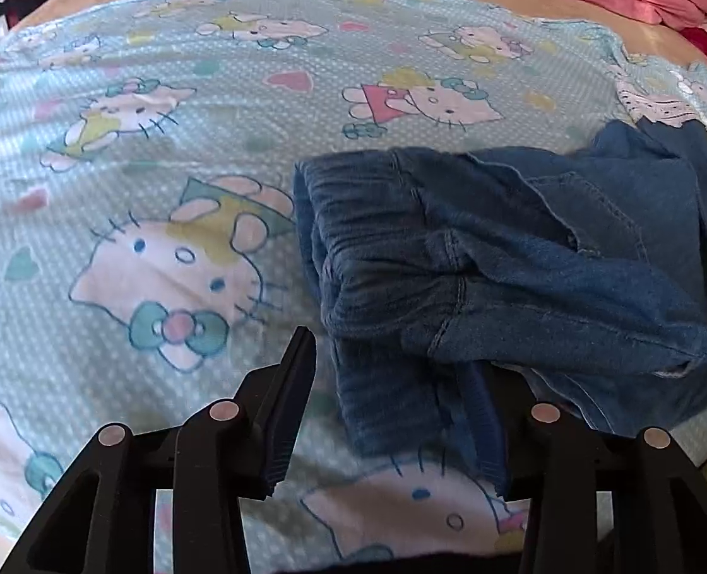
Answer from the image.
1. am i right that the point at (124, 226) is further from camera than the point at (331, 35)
no
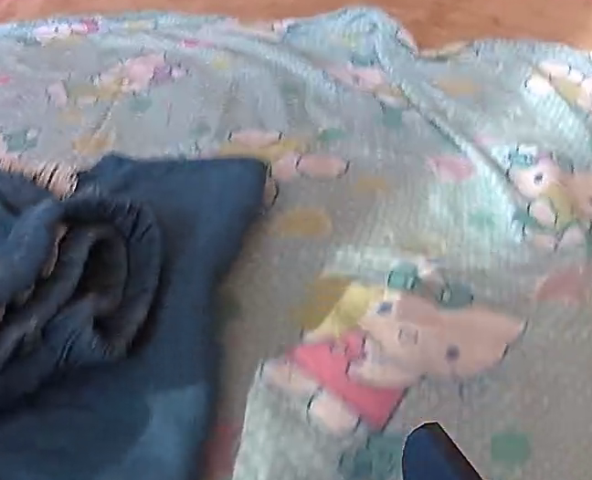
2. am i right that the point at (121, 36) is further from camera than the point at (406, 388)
yes
